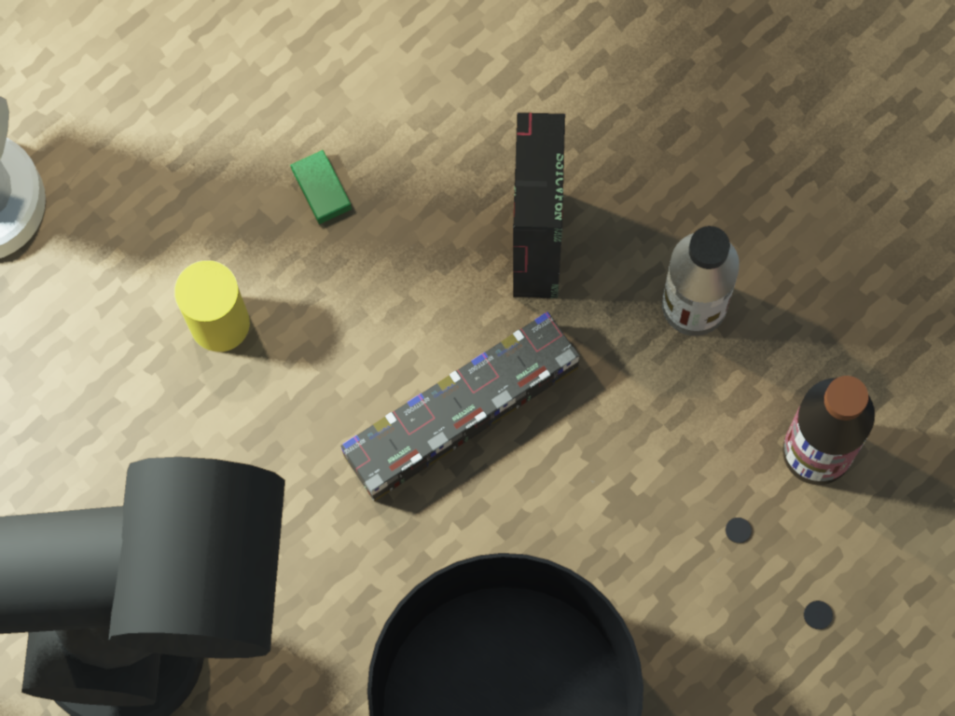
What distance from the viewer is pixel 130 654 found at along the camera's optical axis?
5.183 feet

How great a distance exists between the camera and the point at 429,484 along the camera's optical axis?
6.118 ft

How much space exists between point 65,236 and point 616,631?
0.560 m

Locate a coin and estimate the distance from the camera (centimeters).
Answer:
(738, 530), 184.9 centimeters

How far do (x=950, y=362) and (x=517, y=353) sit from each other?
1.144 feet

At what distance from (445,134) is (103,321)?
0.318 metres

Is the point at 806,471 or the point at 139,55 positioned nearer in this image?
the point at 806,471

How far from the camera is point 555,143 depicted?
1.752 metres

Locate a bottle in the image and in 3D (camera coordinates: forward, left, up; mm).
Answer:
[700,282], at (1779, -168, 57)

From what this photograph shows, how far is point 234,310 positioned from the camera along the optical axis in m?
1.827

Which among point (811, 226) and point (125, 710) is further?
point (811, 226)

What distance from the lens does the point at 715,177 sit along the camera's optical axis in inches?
75.99

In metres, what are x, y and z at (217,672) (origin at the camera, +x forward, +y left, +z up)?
(1.827, 0.201, -0.244)

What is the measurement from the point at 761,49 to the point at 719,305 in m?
0.259

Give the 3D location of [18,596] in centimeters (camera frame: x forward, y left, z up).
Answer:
(143.5, 27.9, -14.5)

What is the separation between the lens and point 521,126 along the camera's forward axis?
1.756 m

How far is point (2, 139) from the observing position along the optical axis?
179.5 cm

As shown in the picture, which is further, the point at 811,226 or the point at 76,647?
the point at 811,226

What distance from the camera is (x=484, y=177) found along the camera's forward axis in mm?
1933
